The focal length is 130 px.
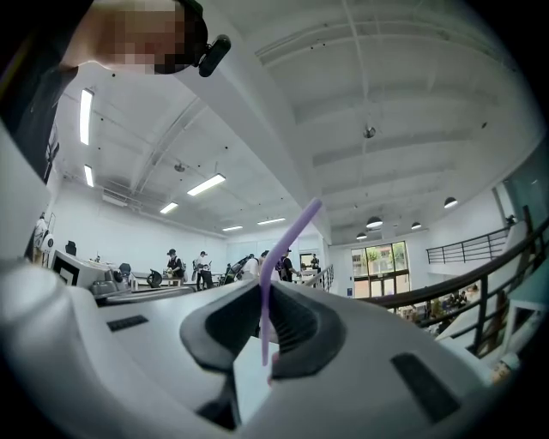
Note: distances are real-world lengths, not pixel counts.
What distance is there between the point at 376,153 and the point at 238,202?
4.894 meters

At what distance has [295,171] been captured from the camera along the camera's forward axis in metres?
1.328

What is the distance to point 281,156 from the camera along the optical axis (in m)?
1.093

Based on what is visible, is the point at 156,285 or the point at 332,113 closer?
the point at 156,285

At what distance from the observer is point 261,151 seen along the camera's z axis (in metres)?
1.025

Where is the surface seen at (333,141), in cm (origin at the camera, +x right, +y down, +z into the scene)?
(141.8, -171.8, 249.1)

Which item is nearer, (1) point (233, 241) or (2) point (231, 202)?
(2) point (231, 202)

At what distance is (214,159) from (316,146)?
2.481 m

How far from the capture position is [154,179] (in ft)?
10.563

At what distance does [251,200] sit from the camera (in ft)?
16.656

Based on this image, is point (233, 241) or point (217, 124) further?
point (233, 241)

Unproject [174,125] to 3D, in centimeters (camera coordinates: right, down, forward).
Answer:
(-163.3, -159.5, 163.6)

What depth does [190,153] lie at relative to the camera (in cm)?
261.9

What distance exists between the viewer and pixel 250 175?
11.910 ft

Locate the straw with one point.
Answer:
(265,279)

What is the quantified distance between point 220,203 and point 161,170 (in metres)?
2.567

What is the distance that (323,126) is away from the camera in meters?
2.159

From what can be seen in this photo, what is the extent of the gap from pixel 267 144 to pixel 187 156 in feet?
9.107
